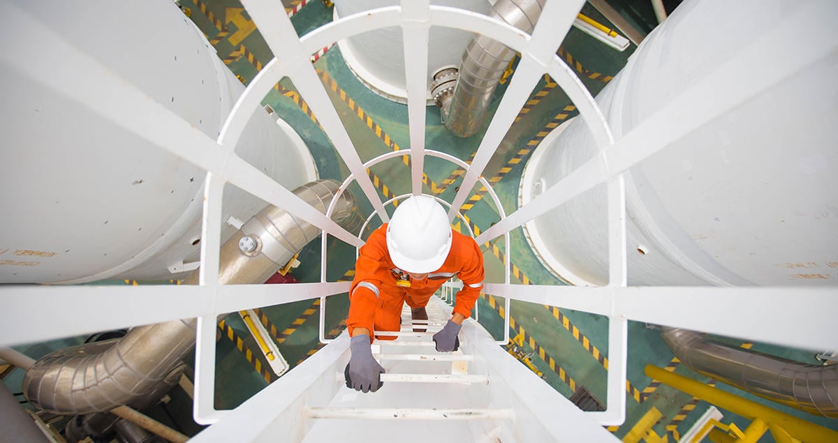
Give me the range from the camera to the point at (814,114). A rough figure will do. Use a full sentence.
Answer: The point at (814,114) lies at roughly 80 cm from the camera.
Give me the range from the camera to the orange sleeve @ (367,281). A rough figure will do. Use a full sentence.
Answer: The orange sleeve @ (367,281) lies at roughly 156 cm from the camera.
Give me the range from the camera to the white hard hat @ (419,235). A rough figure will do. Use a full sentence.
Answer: The white hard hat @ (419,235) lies at roughly 143 cm from the camera.
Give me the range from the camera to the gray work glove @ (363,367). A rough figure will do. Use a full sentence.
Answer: The gray work glove @ (363,367) lies at roughly 132 cm from the camera.
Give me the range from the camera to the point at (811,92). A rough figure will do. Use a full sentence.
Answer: The point at (811,92) lies at roughly 79 cm from the camera.
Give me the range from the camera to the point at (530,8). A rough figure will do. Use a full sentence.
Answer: The point at (530,8) lies at roughly 185 cm from the camera.
